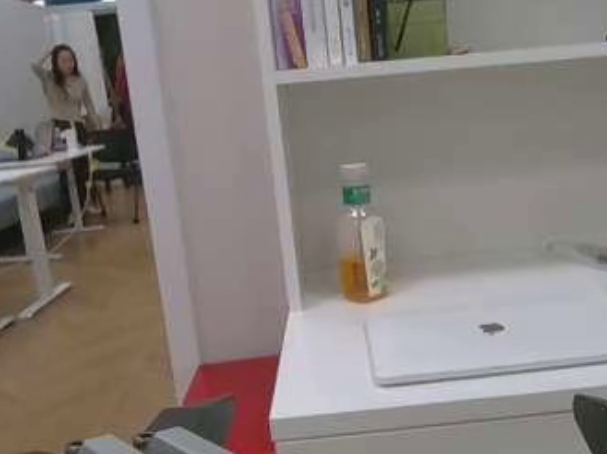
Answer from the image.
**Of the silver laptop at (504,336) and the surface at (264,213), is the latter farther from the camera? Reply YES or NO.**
YES.

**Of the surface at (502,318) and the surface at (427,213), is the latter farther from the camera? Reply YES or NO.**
YES.

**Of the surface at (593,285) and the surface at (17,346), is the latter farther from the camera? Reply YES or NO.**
YES.

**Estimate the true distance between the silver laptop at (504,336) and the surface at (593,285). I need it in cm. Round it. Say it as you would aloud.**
Twenty-six centimetres.

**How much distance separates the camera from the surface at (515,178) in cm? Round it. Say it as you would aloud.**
One hundred twenty-five centimetres.

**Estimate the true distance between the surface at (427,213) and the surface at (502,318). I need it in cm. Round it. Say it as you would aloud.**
Thirty-eight centimetres.

